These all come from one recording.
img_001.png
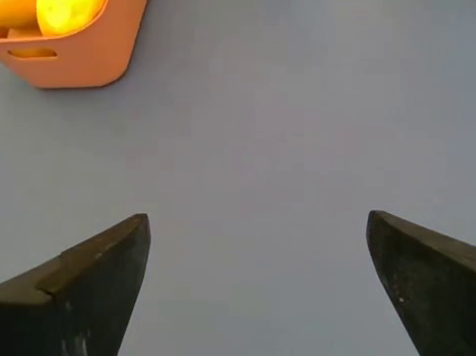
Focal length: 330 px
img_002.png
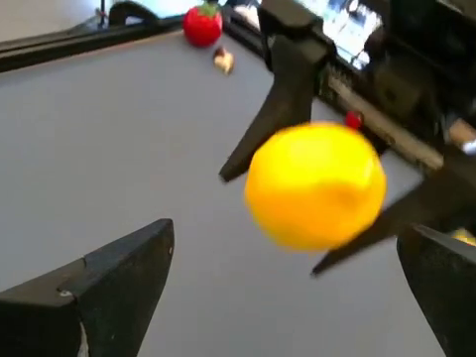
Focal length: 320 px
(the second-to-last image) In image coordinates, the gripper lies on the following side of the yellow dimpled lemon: right.
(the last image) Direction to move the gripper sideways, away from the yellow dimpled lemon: left.
